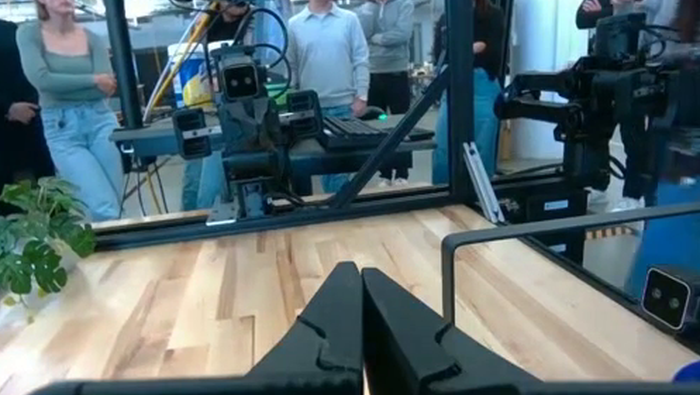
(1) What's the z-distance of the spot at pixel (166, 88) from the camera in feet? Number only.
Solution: 4.4
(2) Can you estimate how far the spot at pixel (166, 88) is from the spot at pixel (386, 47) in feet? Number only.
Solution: 7.5
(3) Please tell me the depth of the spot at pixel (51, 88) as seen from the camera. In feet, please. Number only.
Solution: 6.4
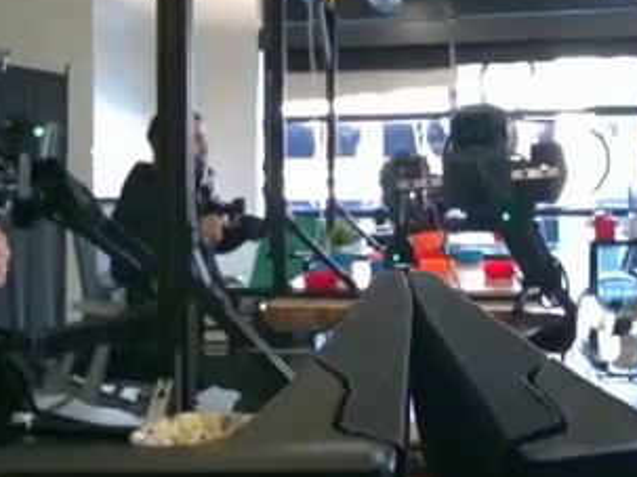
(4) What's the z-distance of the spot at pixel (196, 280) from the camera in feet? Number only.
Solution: 2.7
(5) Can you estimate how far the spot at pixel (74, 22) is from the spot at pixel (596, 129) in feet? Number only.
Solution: 11.5
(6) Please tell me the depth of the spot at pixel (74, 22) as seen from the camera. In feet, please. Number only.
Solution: 13.4
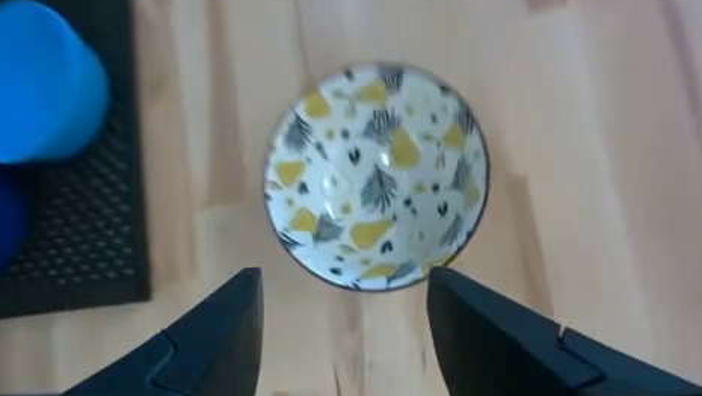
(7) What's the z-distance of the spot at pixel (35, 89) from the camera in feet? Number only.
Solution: 1.2
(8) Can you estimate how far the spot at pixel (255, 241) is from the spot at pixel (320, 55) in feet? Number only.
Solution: 0.4
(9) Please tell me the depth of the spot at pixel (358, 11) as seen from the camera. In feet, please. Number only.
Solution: 1.1
